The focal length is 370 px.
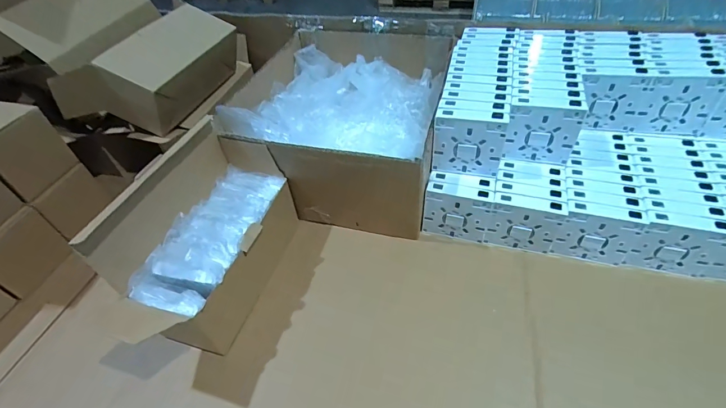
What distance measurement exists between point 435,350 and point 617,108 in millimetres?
417

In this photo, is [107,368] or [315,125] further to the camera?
[315,125]

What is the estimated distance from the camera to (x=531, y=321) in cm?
44.6

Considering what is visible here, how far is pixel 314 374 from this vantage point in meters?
0.415

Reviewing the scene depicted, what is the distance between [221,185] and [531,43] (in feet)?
1.630

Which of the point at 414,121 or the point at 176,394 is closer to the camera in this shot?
the point at 176,394

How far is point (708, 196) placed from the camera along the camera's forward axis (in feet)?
1.463

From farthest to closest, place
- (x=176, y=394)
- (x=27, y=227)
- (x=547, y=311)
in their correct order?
(x=27, y=227) → (x=547, y=311) → (x=176, y=394)

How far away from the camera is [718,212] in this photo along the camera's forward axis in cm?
42.8

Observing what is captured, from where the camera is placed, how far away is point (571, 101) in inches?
17.55

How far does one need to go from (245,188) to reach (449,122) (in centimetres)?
28.0

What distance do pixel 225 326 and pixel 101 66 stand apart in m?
0.384

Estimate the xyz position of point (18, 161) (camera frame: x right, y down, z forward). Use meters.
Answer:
(-0.467, -0.058, 0.499)

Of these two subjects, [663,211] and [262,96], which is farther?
[262,96]

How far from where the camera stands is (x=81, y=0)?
61.1 cm

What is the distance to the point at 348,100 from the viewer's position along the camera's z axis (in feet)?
2.180

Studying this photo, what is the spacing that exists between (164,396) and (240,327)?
0.341 feet

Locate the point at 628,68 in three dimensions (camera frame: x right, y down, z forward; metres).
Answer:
(0.352, -0.179, 0.487)

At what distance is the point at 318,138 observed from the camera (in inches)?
22.14

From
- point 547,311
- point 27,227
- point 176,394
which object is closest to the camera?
point 176,394

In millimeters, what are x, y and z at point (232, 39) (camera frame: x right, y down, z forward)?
(-232, -293, 654)

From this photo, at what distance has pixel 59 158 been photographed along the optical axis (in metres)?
0.546

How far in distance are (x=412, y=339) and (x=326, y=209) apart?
0.718ft
